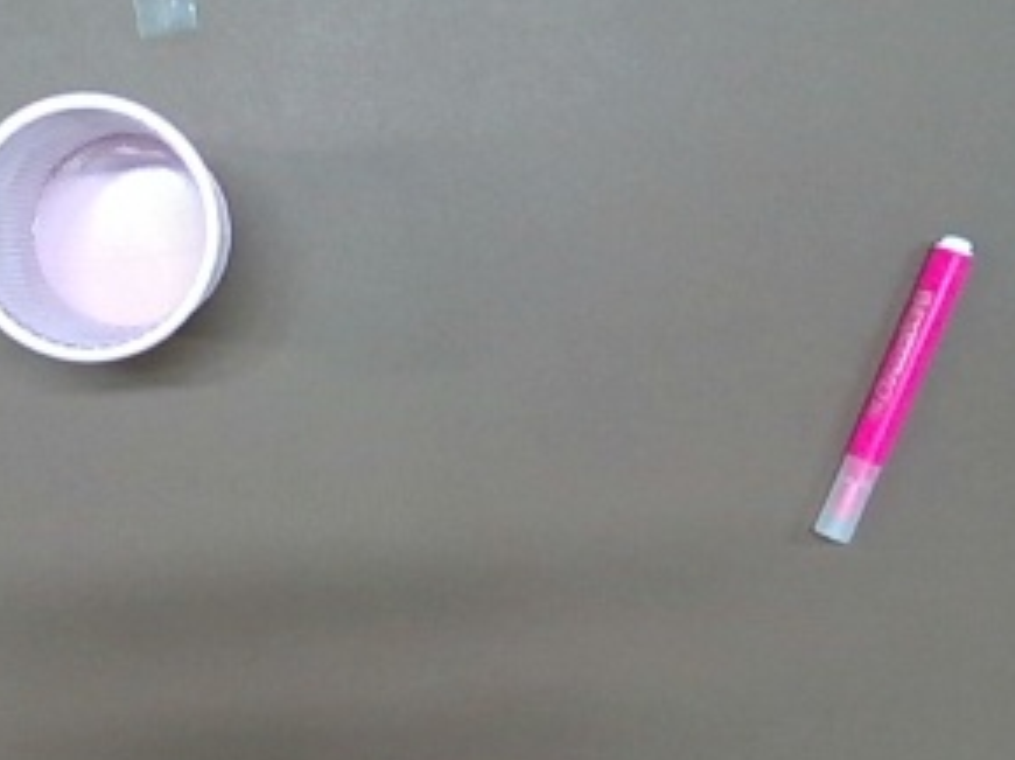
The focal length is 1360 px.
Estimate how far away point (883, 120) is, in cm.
53.5
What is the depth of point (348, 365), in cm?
54.9
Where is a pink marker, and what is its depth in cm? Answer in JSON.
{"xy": [946, 267], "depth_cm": 53.4}
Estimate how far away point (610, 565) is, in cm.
55.9
